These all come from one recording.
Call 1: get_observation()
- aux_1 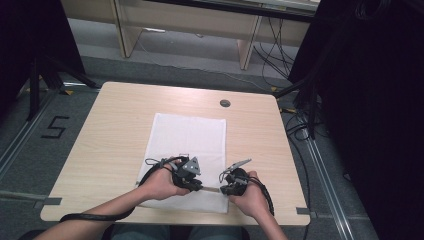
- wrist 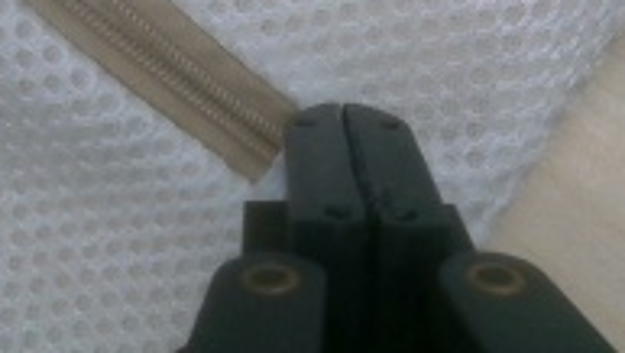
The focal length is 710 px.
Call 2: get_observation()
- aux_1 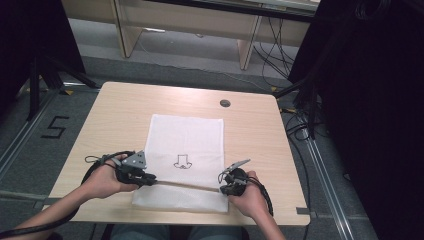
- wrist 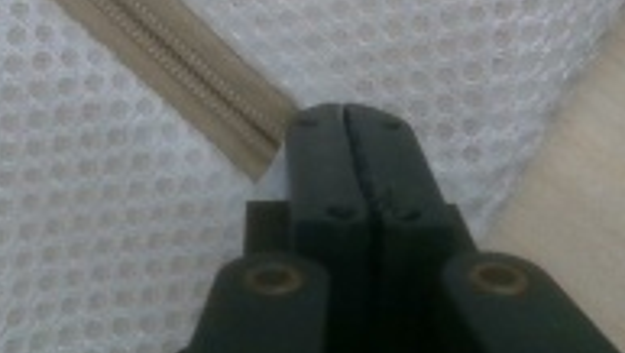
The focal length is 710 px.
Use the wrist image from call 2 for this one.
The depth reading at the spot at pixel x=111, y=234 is 95 millimetres.
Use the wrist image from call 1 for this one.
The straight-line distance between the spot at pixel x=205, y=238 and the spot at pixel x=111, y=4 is 45 millimetres.
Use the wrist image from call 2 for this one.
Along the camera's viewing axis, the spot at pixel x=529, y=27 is 97 millimetres out.
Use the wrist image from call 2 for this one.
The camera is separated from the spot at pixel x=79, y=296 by 94 millimetres.
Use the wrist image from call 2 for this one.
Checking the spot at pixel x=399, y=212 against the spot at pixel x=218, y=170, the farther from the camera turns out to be the spot at pixel x=218, y=170.
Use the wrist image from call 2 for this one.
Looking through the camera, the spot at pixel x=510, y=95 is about 96 millimetres away.
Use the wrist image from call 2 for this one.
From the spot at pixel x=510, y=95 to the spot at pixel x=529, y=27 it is 10 millimetres.
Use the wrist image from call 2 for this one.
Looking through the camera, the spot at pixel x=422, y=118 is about 97 millimetres away.
